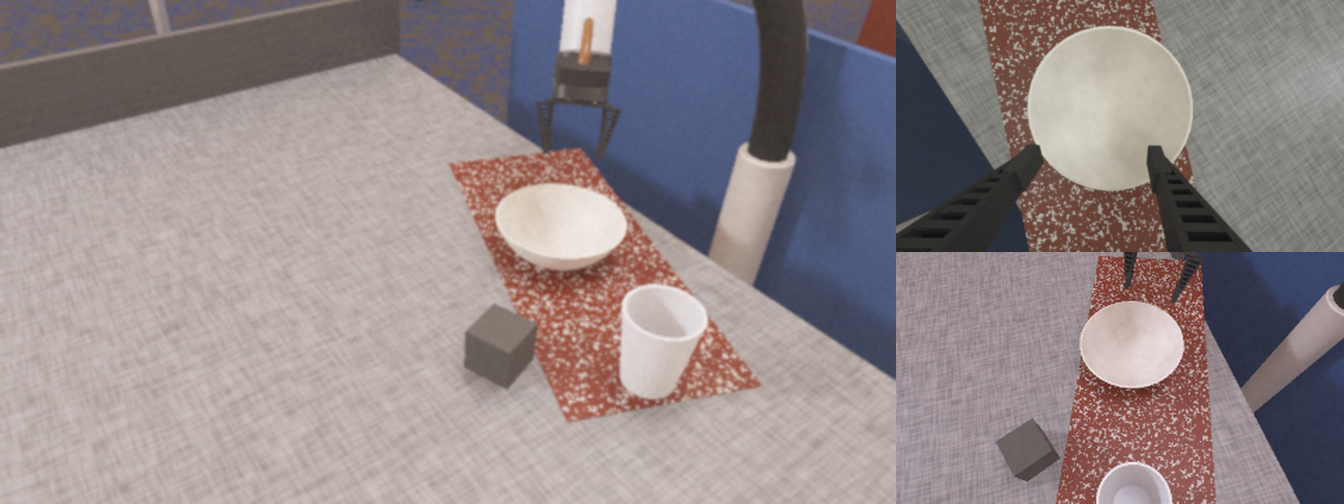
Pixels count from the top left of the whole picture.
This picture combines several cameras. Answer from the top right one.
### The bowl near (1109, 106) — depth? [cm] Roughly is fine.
24

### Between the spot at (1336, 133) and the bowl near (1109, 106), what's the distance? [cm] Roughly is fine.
36

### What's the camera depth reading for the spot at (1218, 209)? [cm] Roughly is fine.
25

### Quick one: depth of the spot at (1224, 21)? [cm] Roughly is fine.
26

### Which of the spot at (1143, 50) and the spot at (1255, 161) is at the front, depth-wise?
spot at (1143, 50)

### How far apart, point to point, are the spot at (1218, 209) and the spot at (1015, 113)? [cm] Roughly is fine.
31

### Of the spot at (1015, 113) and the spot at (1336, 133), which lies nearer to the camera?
spot at (1015, 113)

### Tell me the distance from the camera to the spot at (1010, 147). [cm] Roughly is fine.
23

